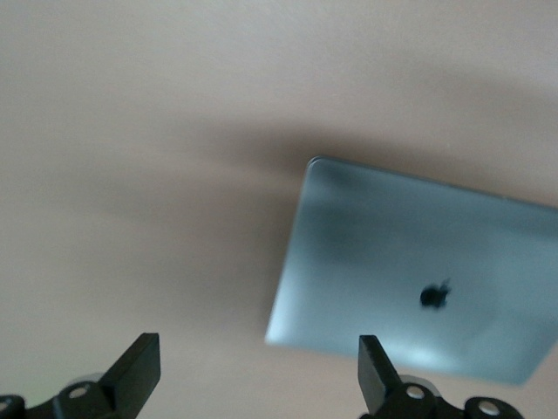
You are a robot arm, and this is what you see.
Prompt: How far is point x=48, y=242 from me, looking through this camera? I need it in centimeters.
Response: 32.6 centimeters, roughly.

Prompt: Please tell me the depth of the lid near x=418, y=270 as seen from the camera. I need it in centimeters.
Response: 32.3 centimeters, roughly.

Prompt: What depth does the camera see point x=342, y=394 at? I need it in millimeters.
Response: 399 millimeters, roughly.

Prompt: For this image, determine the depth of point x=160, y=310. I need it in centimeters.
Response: Roughly 35.5 centimeters.

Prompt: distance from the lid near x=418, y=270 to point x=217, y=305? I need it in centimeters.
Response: The distance is about 20.5 centimeters.

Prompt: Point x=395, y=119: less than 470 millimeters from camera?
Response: Yes

